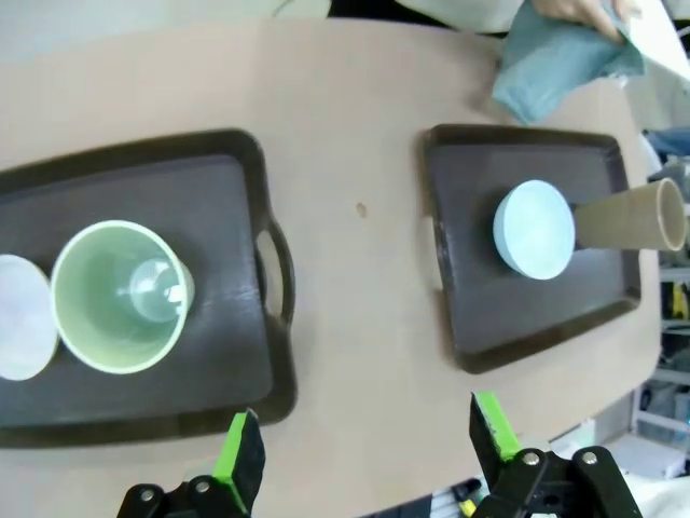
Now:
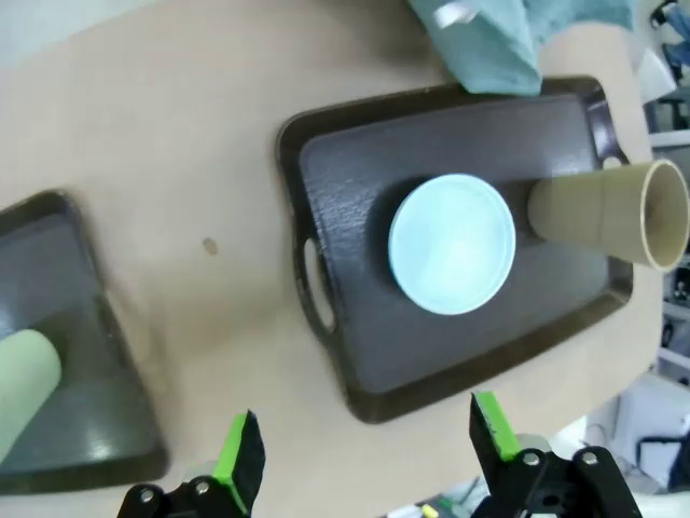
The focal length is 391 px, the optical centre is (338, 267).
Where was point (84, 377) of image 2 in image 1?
[221, 315]
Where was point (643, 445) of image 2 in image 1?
hidden
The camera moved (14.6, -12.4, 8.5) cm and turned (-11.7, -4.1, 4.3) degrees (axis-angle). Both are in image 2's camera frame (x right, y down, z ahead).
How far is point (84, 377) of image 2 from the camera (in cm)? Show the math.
Same point in image 1: (221, 315)
Lens distortion: too large to triangulate
Estimated depth ≈ 29.9 cm
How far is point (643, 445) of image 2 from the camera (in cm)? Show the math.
Same point in image 1: hidden, so can't triangulate
Estimated depth ≈ 138.6 cm
